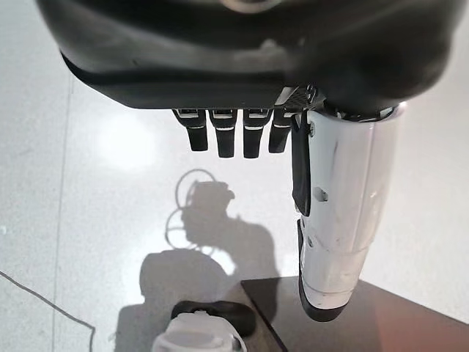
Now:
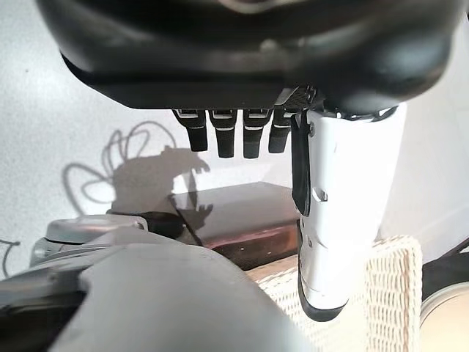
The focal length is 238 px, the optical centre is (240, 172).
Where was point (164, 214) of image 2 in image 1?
[236, 305]
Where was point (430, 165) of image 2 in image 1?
out of view
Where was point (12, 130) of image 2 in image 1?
[112, 207]
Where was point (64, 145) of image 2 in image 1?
[152, 224]
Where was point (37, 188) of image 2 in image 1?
[121, 265]
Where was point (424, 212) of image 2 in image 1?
out of view
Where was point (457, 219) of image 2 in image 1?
out of view
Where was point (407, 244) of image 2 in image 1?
out of view
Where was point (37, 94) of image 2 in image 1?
[138, 176]
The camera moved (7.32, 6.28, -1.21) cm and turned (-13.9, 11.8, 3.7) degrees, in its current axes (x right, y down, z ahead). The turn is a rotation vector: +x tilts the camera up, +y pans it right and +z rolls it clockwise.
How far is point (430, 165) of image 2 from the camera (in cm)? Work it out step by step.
Same point in image 1: out of view, so can't triangulate
Depth by eye ≈ 89.3 cm
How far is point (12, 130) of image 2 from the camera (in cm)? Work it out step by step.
Same point in image 1: (112, 207)
Lens distortion: small
Without the rotation = (112, 207) rotated by (13.9, -11.8, -3.7) degrees = (43, 161)
Parallax in x = 43 − 12 = 31 px
Pixels from centre = 43 − 240 = -197 px
Depth = (focal length × move right − pixels from centre × move ahead) / parallax = (238 × 7.32 − (-197) × (-1.21)) / 31 = (1742.16 − 238.37) / 31 = 1503.79 / 31 = 48.5 cm
